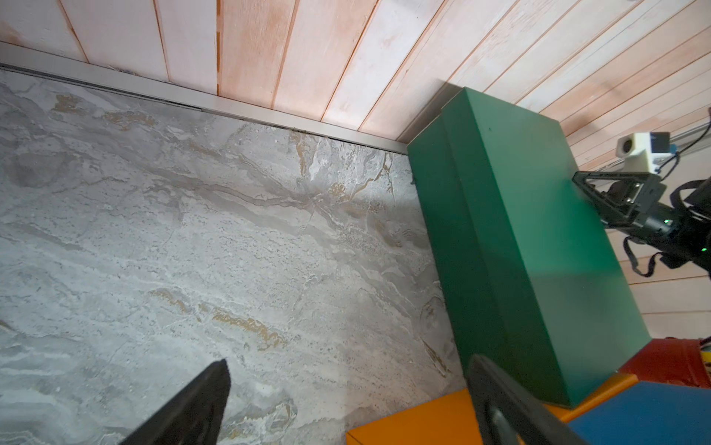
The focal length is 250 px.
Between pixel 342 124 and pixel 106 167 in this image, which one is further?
pixel 342 124

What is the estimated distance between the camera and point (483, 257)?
29.4 centimetres

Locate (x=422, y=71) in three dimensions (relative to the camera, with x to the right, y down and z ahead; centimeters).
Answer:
(9.3, -18.5, 31.6)

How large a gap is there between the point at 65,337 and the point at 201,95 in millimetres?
238

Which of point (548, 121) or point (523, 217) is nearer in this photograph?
point (523, 217)

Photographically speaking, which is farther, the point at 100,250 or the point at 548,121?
the point at 548,121

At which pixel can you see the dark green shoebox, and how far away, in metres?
(538, 251), 0.273 metres

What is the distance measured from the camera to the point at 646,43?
32.3cm

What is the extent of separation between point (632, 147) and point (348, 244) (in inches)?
17.50

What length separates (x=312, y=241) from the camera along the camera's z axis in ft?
0.94

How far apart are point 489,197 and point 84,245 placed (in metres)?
0.38

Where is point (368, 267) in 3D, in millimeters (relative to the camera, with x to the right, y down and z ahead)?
(23, 47, 309)

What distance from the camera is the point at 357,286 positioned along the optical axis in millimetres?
294

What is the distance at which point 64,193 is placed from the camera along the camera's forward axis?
20.2 cm

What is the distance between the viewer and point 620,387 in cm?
24.9

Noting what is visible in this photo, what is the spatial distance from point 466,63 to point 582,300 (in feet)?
0.98

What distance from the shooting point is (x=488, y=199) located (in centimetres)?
28.7

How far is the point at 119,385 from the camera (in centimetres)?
18.4
